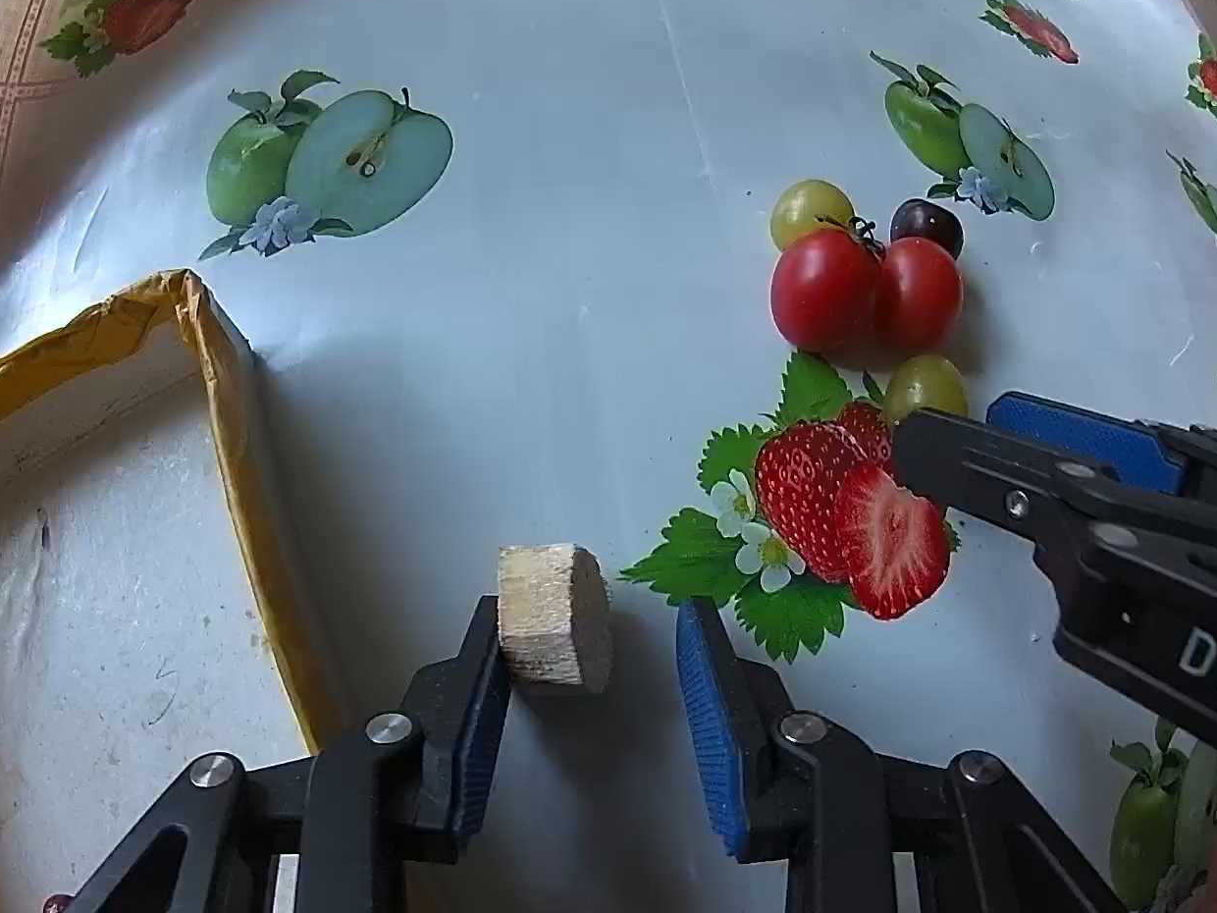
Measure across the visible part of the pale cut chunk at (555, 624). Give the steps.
Physical size ≈ 2.9 cm
Edge pixels: (553, 545), (558, 694)
Size in the image = √((558 − 553)² + (694 − 545)²) = 149 px
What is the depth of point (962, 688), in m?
0.12
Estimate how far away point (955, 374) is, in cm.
13.6
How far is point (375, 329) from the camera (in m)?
0.16
